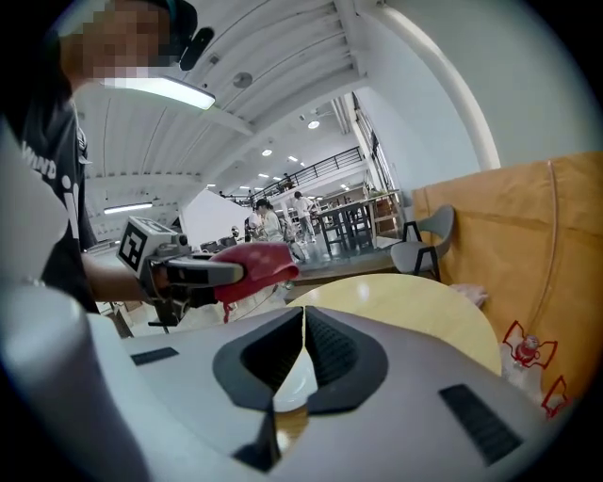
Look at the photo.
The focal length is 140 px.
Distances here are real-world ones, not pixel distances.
Between the point at (397, 285) and the point at (315, 276), the distance is 1.78 m.
In the comparison between the point at (190, 178) and the point at (291, 316), the closer to the camera is the point at (291, 316).
The estimated distance from the point at (350, 241) to the point at (190, 178) is 4.04 m.
The point at (350, 241) appears at a camera distance of 2.61 m.
Measured from the camera, the point at (397, 285) is 0.40 m away.
Measured from the camera, the point at (271, 252) is 0.22 m away.
distance from the point at (271, 252) to the point at (420, 216) is roughly 1.83 m
